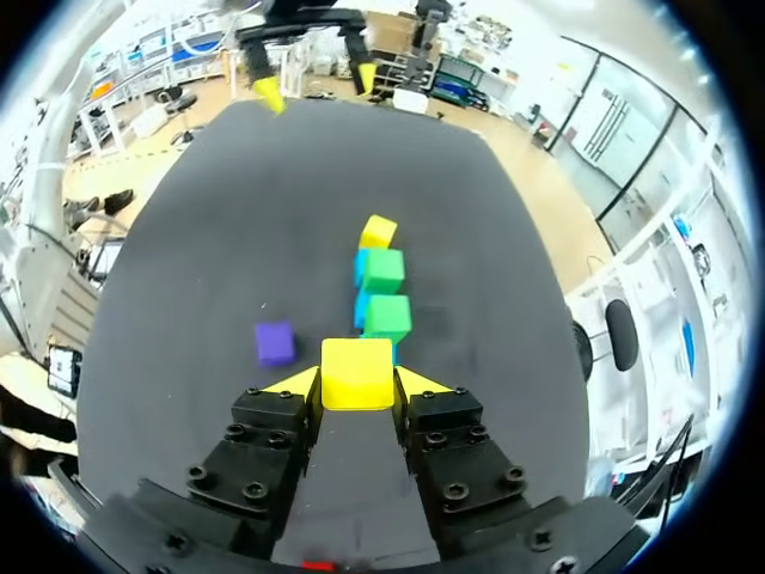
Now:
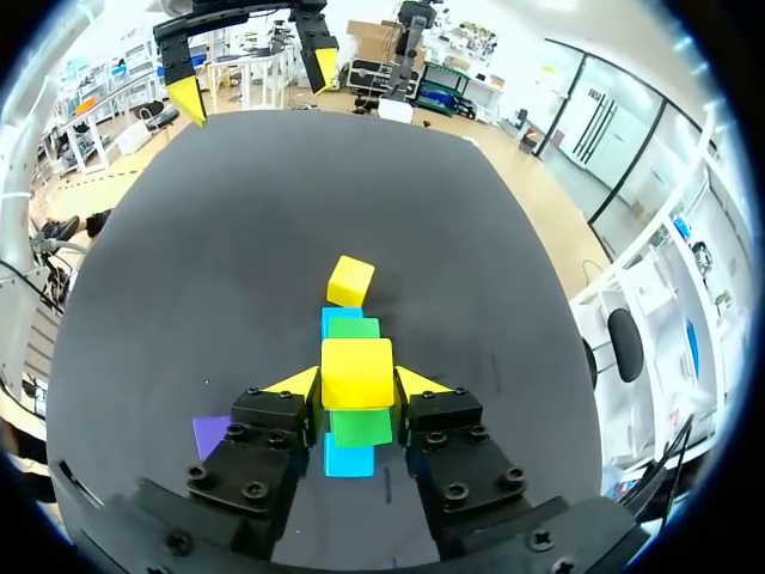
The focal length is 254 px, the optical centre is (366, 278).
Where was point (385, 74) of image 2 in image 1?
[401, 65]
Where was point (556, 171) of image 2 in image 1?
[567, 167]
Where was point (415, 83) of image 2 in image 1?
[430, 74]
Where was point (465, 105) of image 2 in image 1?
[479, 98]
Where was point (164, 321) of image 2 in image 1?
[223, 264]
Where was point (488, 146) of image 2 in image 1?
[498, 140]
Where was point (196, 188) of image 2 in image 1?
[243, 164]
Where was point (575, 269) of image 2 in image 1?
[579, 264]
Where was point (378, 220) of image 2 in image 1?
[397, 196]
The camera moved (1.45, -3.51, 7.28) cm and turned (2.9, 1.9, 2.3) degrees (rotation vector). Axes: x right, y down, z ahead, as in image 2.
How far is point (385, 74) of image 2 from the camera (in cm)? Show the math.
Same point in image 1: (401, 65)
Lens distortion: too large to triangulate
Depth by eye ≈ 236.0 cm
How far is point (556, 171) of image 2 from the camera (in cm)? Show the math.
Same point in image 1: (567, 167)
Lens distortion: too large to triangulate
Depth by eye ≈ 276.7 cm
